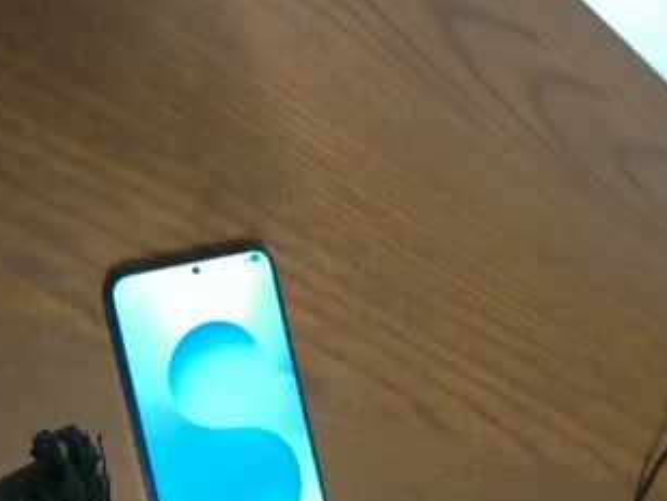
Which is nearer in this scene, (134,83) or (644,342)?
(134,83)

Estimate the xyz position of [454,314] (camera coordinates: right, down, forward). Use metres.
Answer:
(0.071, 0.037, 0.403)

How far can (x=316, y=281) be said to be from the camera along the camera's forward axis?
0.351 meters

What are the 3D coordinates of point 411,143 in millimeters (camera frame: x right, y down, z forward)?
(46, -62, 402)

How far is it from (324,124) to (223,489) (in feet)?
0.602

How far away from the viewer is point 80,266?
0.289 m

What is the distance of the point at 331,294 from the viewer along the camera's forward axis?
0.355 metres

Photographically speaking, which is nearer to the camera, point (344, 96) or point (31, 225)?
point (31, 225)

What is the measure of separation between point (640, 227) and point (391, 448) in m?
0.301

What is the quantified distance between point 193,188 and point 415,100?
0.503 feet

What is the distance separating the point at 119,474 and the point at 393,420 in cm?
14.1

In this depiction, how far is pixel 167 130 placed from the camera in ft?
1.042

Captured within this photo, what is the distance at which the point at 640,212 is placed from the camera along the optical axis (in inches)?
21.22

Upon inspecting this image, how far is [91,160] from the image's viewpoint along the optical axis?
0.297 metres

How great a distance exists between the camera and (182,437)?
0.962 feet

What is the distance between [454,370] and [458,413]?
0.081 ft

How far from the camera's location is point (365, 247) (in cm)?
37.2

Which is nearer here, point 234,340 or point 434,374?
point 234,340

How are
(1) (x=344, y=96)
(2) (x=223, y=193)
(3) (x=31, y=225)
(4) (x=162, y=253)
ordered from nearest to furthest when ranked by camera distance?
(3) (x=31, y=225) → (4) (x=162, y=253) → (2) (x=223, y=193) → (1) (x=344, y=96)

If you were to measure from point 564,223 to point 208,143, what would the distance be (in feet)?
0.874

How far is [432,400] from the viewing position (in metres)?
0.385

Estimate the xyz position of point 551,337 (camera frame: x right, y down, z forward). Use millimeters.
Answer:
(145, 58, 453)

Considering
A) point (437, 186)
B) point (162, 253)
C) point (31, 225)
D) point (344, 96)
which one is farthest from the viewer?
point (437, 186)
